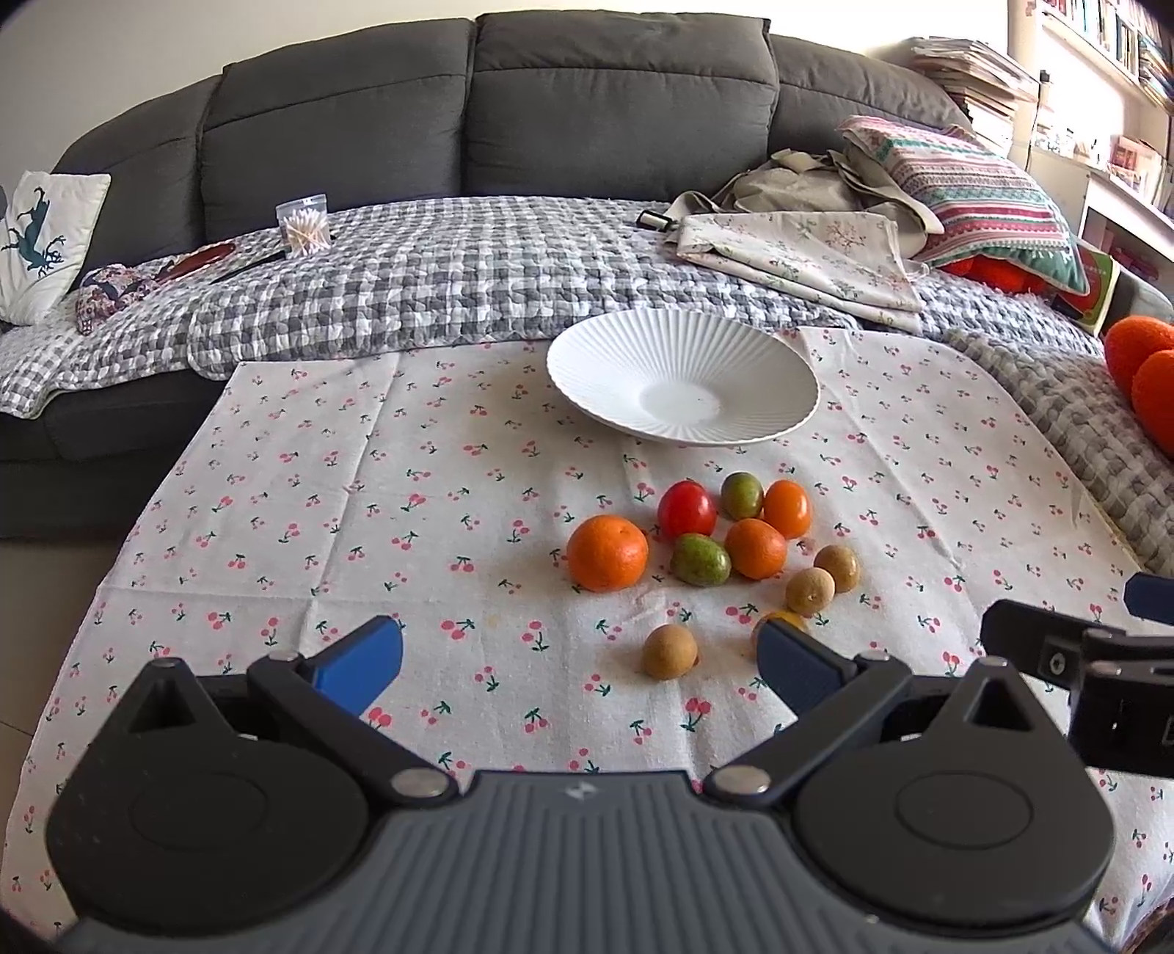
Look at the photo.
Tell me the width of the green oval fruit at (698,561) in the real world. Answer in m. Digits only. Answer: 0.032
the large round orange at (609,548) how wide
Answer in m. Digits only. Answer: 0.043
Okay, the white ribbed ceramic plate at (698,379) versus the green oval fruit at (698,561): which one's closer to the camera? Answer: green oval fruit
